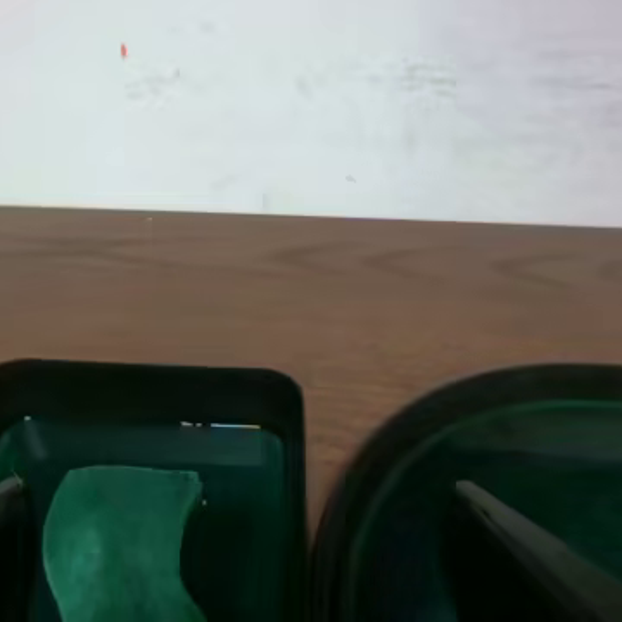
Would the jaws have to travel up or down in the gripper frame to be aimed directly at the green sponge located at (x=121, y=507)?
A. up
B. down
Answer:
B. down
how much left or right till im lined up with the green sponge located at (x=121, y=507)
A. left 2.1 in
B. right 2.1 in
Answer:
A. left 2.1 in
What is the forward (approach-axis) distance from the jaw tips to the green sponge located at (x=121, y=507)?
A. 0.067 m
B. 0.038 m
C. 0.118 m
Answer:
C. 0.118 m
